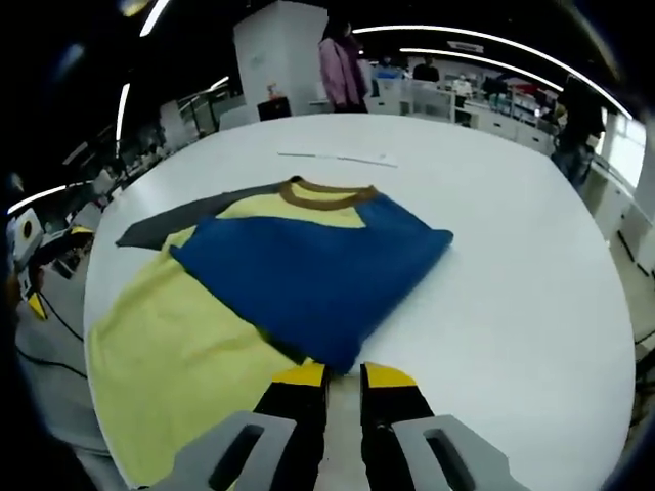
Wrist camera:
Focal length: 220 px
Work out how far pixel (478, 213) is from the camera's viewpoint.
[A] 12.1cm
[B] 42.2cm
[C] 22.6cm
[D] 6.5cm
[C] 22.6cm
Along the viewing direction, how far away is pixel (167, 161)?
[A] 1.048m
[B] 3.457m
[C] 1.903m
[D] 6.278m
[A] 1.048m
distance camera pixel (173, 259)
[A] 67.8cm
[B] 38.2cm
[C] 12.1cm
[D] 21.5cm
[D] 21.5cm
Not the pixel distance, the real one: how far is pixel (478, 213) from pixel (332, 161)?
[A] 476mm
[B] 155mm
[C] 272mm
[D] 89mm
[C] 272mm
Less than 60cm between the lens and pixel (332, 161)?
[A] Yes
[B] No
[A] Yes
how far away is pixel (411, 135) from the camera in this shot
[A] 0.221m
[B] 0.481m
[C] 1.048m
[B] 0.481m
